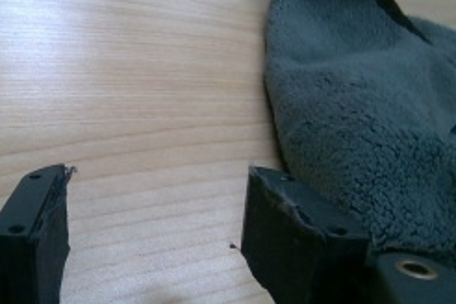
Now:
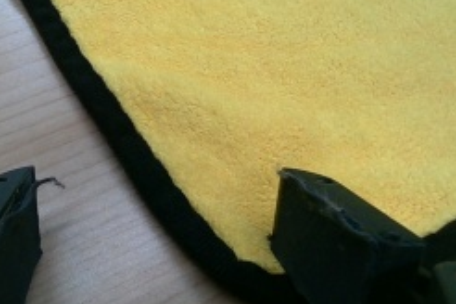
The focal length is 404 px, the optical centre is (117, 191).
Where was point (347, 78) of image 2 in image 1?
hidden
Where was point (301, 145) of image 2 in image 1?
out of view
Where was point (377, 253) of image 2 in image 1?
on the gripper
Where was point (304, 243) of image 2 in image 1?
on the gripper
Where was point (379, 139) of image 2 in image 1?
out of view
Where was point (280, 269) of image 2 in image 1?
on the gripper
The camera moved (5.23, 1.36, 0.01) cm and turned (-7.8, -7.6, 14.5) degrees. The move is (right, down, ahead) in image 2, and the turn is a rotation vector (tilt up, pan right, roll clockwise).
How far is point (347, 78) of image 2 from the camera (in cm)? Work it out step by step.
In image 1: hidden, so can't triangulate
Depth ≈ 14.0 cm
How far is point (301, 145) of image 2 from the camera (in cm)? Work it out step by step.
In image 1: out of view, so can't triangulate
Depth ≈ 12.6 cm
